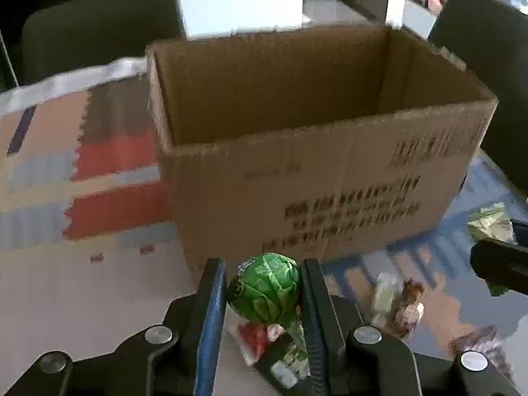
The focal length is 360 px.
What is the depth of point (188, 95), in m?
0.301
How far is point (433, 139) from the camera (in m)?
0.211
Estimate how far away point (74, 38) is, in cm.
63.2
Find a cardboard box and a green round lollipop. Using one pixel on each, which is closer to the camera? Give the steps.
Cardboard box: pixel (322, 142), depth ≈ 18.7 cm
Green round lollipop: pixel (264, 287), depth ≈ 10.6 cm
Compare the depths: 10.6 < 18.7
Answer: green round lollipop
